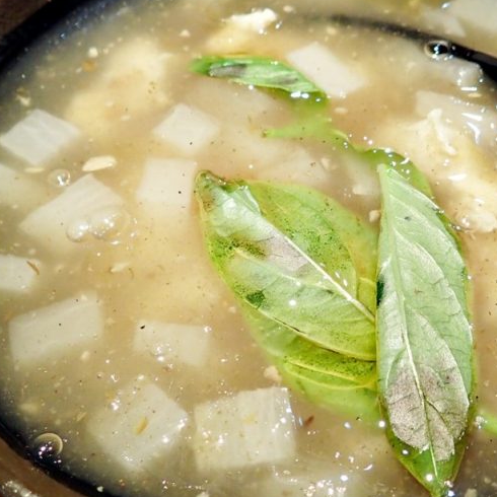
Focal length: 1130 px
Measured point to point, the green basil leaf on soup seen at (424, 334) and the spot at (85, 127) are 8.0 cm apart.
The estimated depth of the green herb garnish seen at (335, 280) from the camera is 17.9 cm.
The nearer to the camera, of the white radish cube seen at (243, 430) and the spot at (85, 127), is the white radish cube seen at (243, 430).
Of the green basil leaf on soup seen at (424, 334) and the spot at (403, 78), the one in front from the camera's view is the green basil leaf on soup seen at (424, 334).
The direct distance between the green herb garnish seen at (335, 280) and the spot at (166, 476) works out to 4.0 cm.
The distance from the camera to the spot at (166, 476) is 17.3 cm.
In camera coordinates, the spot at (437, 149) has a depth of 20.5 cm.
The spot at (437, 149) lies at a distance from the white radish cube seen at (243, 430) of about 6.4 cm.
